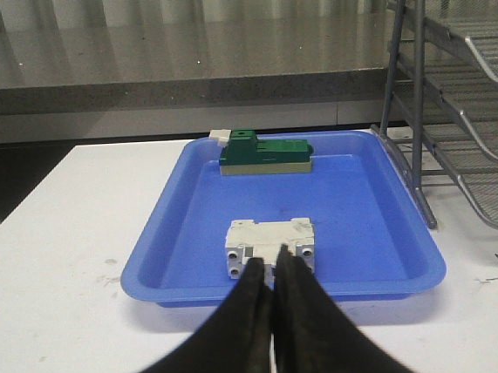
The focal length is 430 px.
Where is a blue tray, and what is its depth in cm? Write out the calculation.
Location: (172, 236)
Edge pixels: (147, 221), (419, 213)
Apparent size = √((419 − 147)² + (221 − 213)²) = 272 px
True size ≈ 26.1 cm
Distance from the camera = focal length × true size / apparent size = 430 × 26.1 / 272 = 41.3 cm
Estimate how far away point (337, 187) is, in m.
0.513
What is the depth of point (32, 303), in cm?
36.6
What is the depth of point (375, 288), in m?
0.324
